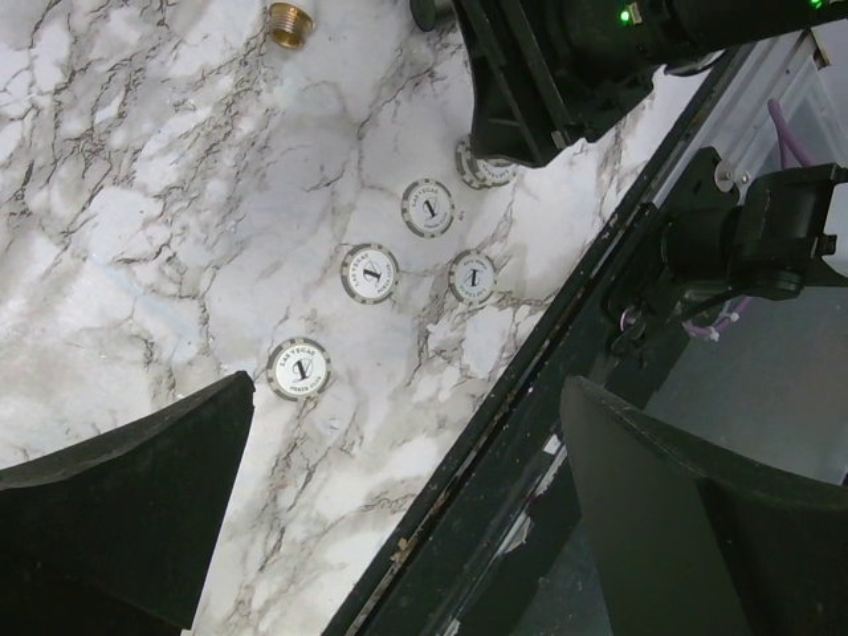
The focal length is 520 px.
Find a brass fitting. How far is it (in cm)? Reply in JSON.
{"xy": [289, 23], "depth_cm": 28.5}
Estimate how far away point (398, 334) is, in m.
0.357
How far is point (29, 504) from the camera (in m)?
0.067
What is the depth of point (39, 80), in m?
0.254
